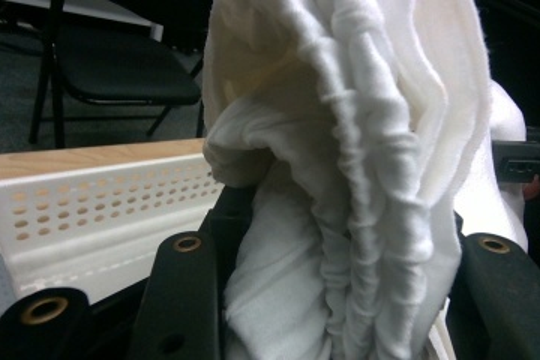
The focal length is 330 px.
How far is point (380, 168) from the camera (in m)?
0.058
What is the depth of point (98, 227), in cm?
32.2
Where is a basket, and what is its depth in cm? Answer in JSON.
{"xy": [72, 227], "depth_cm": 30.1}
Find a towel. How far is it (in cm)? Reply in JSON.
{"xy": [347, 96], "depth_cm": 5.7}
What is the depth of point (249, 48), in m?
0.075
